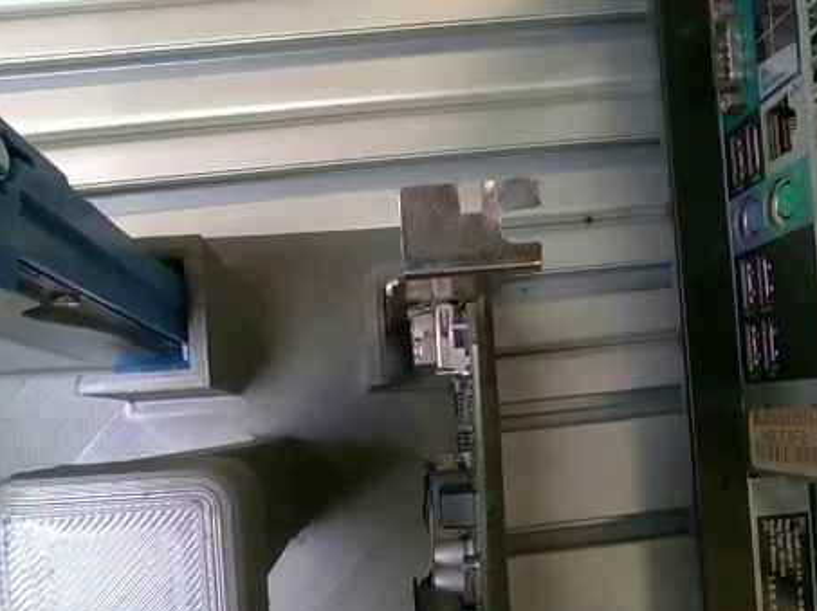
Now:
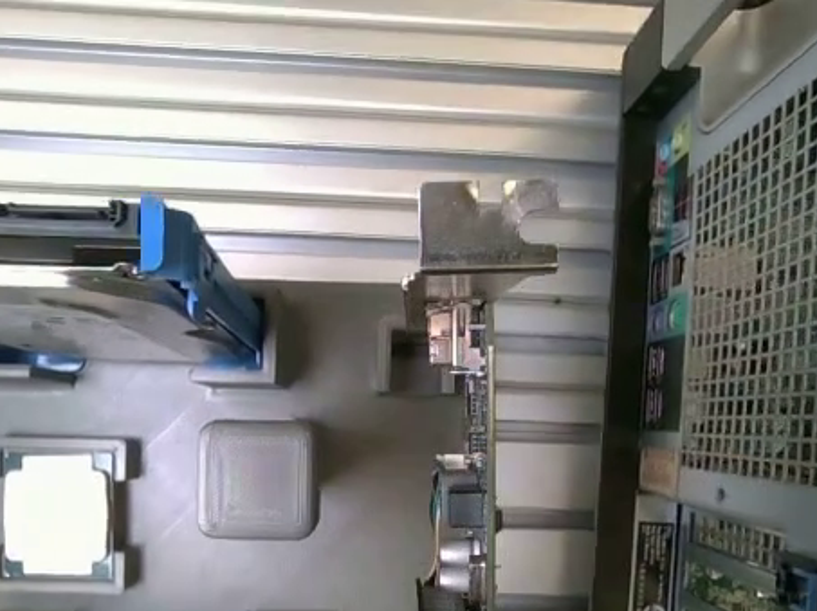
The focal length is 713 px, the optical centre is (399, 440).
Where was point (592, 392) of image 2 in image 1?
[662, 340]
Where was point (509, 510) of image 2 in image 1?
[564, 522]
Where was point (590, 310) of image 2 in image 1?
[641, 224]
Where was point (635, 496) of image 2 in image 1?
[746, 481]
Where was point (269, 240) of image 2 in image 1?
[186, 187]
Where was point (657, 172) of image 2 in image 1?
[714, 2]
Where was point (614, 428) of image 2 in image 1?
[701, 387]
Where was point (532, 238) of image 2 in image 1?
[548, 138]
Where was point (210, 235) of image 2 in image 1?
[98, 189]
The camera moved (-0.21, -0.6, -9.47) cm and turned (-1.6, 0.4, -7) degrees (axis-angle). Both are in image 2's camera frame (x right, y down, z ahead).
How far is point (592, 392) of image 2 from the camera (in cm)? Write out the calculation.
Match in image 1: (662, 340)
Lens distortion: small
With the camera's turn undone = (662, 340) rotated by (1.6, -0.4, 7) degrees = (669, 353)
Parallax in x = 669 − 592 = 77 px
Pixels from centre = 669 − 399 = 270 px
Depth = (focal length × move right − pixels from centre × move ahead) ÷ parallax = (713 × (-0.21) − 270 × (-9.47)) ÷ 77 = (-149.73 − (-2556.9)) ÷ 77 = 2407.17 ÷ 77 = 31.3 cm
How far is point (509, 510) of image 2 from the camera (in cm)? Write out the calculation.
Match in image 1: (564, 522)
Lens distortion: small
With the camera's turn undone = (564, 522) rotated by (1.6, -0.4, 7) degrees = (548, 521)
Parallax in x = 548 − 509 = 39 px
Pixels from centre = 548 − 399 = 149 px
Depth = (focal length × move right − pixels from centre × move ahead) ÷ parallax = (713 × (-0.21) − 149 × (-9.47)) ÷ 39 = (-149.73 − (-1411.03)) ÷ 39 = 1261.3 ÷ 39 = 32.3 cm
